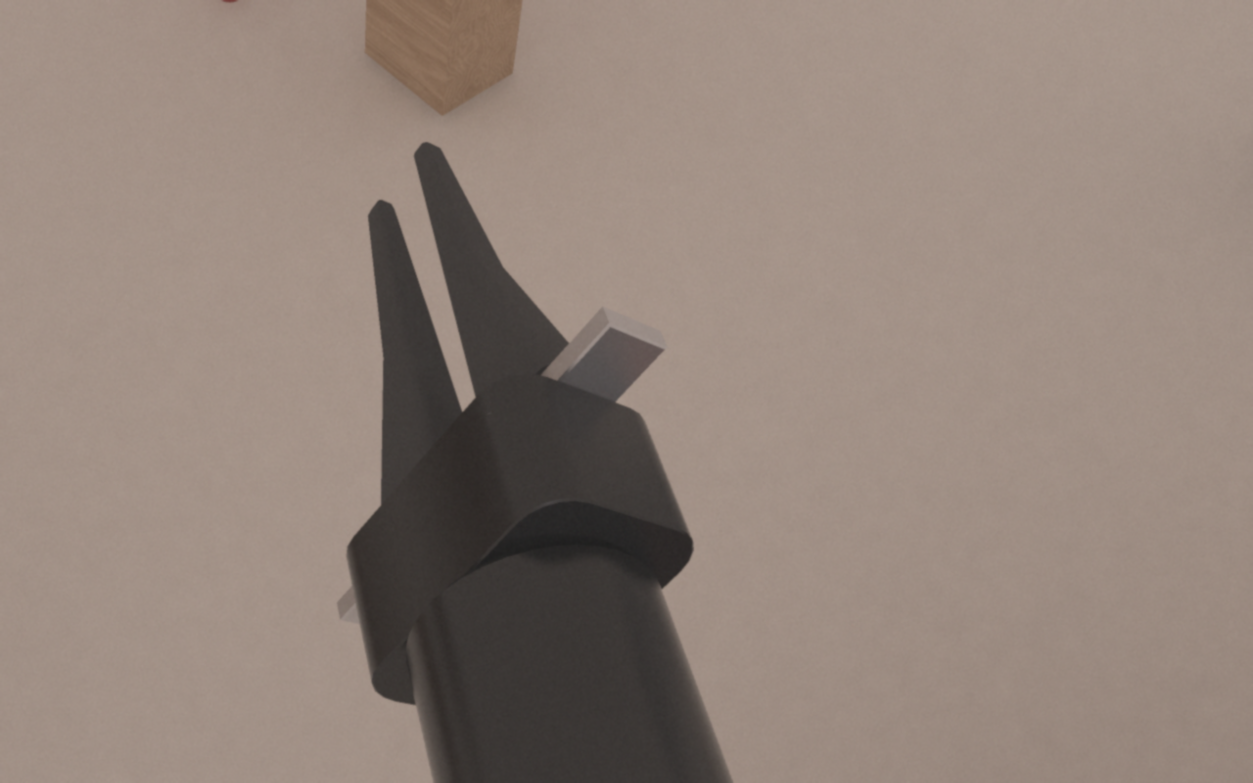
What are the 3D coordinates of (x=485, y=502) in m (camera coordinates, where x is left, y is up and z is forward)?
(0.027, -0.022, 0.290)

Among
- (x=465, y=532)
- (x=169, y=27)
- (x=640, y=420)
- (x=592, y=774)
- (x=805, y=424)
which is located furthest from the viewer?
(x=169, y=27)

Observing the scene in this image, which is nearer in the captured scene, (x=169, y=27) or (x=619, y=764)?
(x=619, y=764)

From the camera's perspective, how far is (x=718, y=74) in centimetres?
176.1

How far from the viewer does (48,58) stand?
1.605m

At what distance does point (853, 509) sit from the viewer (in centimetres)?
143.8

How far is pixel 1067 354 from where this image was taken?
1.597 meters

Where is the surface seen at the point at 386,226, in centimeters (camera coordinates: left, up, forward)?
(6.4, 4.4, 39.5)

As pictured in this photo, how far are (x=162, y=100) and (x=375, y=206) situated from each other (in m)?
1.295

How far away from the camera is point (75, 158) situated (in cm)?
153.2

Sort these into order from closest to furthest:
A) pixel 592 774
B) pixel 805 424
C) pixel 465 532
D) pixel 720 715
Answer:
pixel 592 774
pixel 465 532
pixel 720 715
pixel 805 424

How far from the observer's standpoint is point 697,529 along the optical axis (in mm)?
1396

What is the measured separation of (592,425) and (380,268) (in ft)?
0.355

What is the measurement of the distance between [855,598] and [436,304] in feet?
1.650

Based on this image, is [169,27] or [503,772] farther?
[169,27]

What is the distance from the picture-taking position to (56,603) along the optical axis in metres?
1.253

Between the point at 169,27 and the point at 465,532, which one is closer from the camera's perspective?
the point at 465,532

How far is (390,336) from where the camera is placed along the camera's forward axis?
370mm

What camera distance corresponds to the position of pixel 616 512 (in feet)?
0.943

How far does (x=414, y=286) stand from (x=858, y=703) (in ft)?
3.342

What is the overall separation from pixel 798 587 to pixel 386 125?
0.679m

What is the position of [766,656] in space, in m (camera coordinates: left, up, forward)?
(-0.125, -0.236, 1.332)

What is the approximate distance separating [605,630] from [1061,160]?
1620 mm
